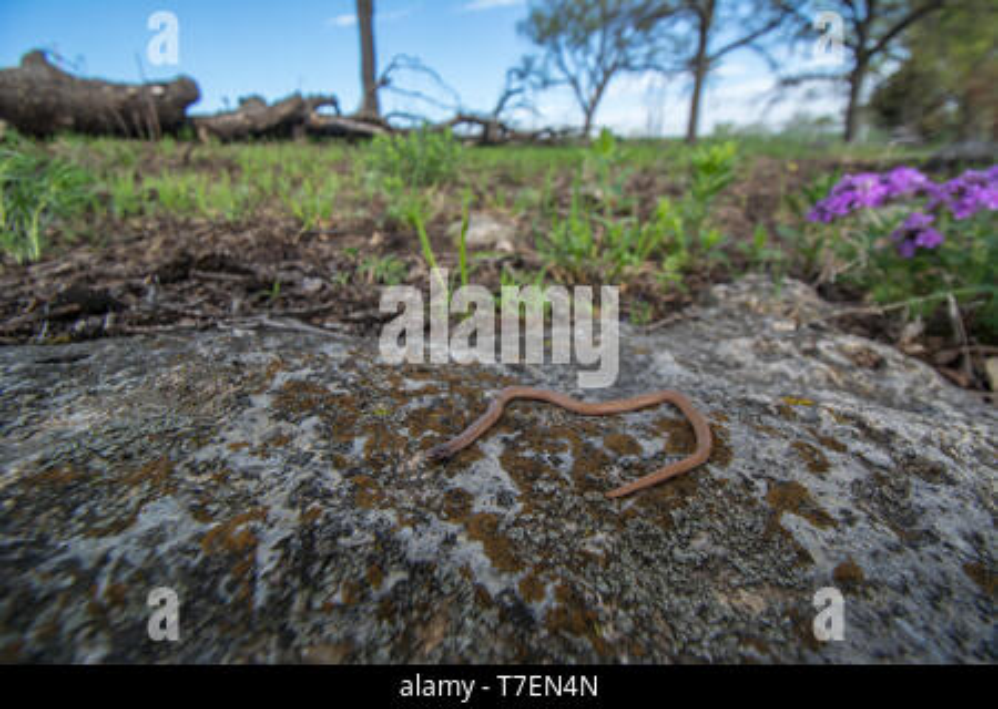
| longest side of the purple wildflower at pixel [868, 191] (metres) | 0.100 |
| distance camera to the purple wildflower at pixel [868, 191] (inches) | 17.7 |
